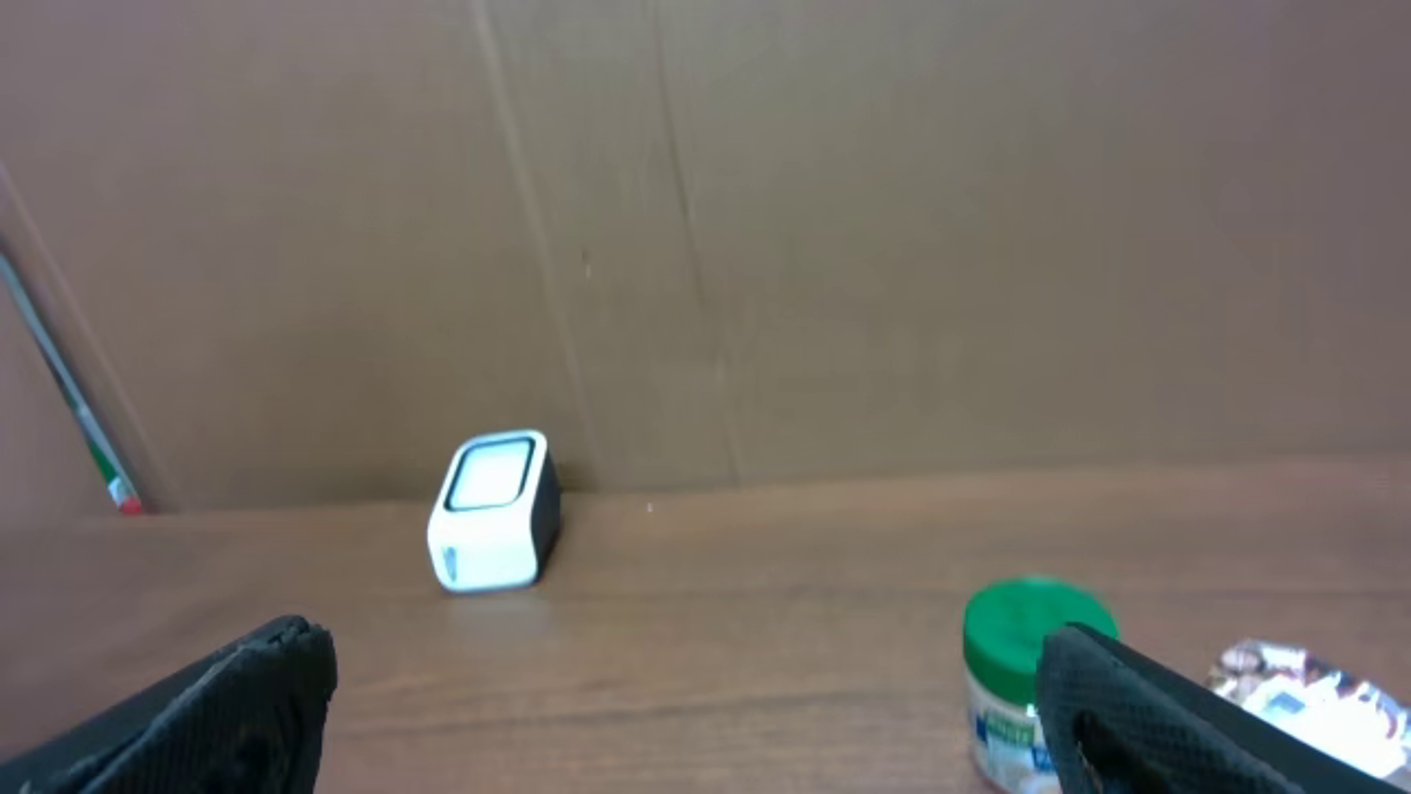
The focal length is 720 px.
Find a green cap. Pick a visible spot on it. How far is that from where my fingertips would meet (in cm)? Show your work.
Where the fingertips would meet: pixel (698, 656), depth: about 9.5 cm
Green cap: pixel (1021, 607), depth: about 33.3 cm
Forward = object depth - fingertip depth = 33.3 - 9.5 = 23.8 cm
Right of the fingertips: about 15.1 cm
Down from the fingertips: about 6.5 cm
Total distance = sqrt(forward^2 + right^2 + down^2) = sqrt(23.8^2 + 15.1^2 + 6.5^2) = 28.9 cm
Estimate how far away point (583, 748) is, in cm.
41.3
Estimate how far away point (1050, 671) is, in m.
0.093
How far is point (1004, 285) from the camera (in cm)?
55.4
